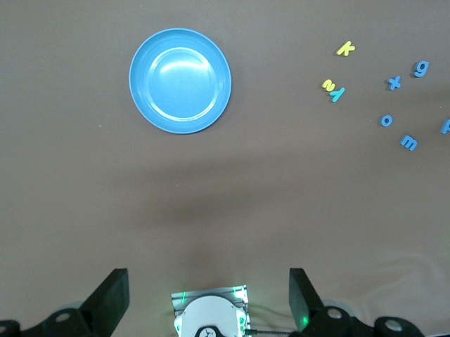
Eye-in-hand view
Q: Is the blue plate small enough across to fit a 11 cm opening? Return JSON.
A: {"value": false}
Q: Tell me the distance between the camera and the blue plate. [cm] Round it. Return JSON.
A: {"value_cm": 54}
